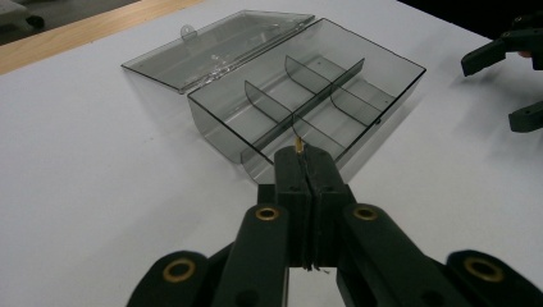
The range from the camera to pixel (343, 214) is 0.07 m.
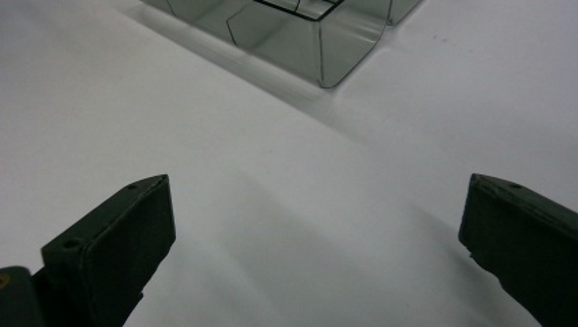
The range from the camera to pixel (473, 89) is 0.14 m.
